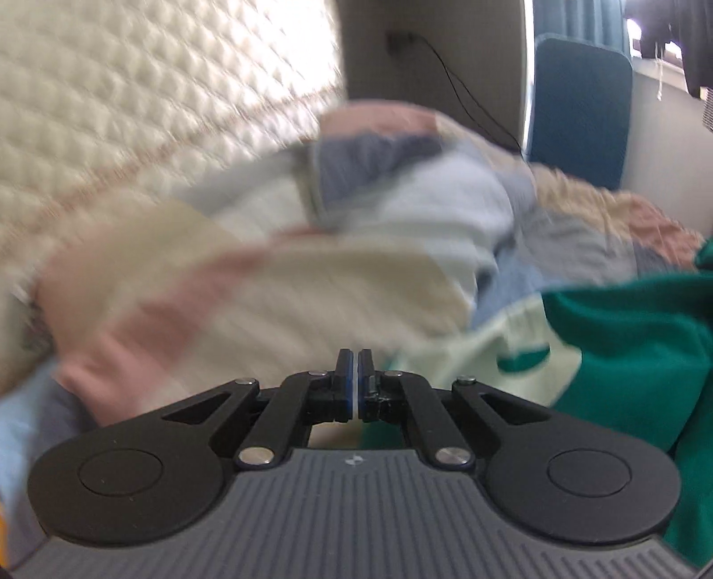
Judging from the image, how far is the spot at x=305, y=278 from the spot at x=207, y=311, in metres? Best guess: 0.057 m.
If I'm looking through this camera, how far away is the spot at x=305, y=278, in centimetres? That's 18.1 cm.
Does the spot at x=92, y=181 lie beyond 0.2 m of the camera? Yes.
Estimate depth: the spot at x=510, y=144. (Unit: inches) The depth is 41.3 in.
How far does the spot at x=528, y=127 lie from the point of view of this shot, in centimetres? 100.1 cm from the camera.
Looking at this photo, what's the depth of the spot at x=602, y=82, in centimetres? About 73.8 cm from the camera.
